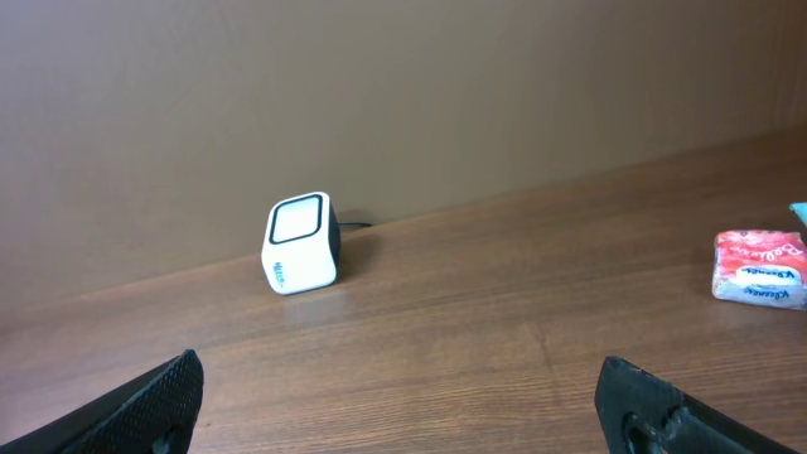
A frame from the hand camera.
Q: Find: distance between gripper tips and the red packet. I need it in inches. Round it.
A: 14 in
